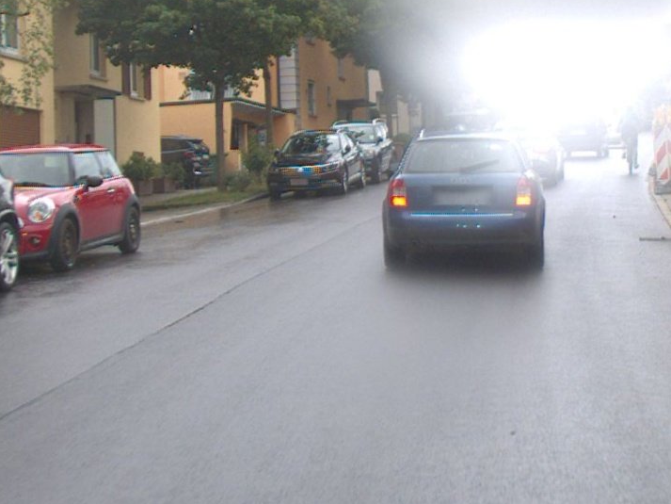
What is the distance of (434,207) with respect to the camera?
15.1 m

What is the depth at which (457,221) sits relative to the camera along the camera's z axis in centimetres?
1505

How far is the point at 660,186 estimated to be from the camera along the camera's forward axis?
30168mm

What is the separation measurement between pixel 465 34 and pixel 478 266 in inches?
1897

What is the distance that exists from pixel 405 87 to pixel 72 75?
3411 centimetres

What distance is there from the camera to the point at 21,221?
52.3 feet

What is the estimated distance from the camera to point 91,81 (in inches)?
1584

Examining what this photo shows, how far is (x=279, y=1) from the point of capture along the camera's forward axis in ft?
121

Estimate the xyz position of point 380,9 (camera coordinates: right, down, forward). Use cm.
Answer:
(163, -844, 5519)

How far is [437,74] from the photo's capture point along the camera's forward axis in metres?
68.1

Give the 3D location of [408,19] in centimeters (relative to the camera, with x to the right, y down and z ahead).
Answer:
(266, -806, 5489)

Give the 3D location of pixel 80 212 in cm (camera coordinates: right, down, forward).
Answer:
(-297, -45, 1789)

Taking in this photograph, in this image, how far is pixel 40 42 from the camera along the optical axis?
34.4m

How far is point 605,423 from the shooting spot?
7.73 metres
